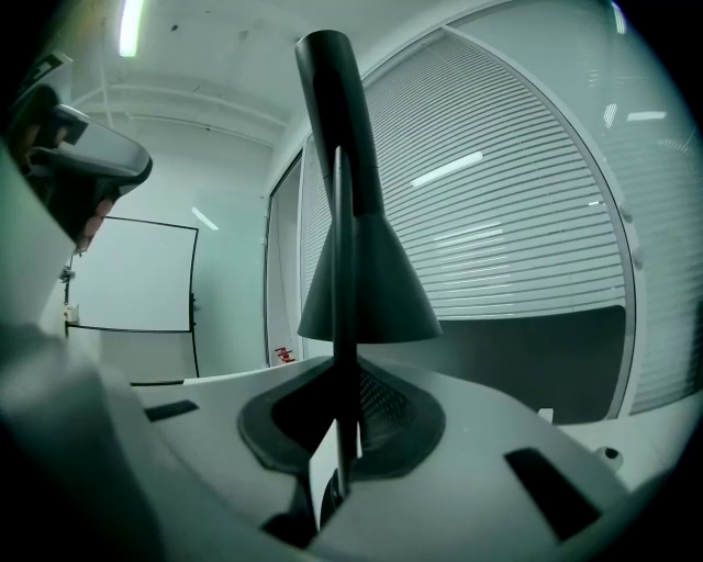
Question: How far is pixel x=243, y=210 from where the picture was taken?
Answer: 1.56 meters

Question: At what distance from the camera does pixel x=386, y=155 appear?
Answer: 0.55 meters

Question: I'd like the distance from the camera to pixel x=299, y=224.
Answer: 1.00 meters

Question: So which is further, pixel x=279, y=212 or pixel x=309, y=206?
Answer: pixel x=279, y=212

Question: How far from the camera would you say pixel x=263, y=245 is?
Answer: 1.64 meters

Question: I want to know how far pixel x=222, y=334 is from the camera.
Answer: 1.30 meters

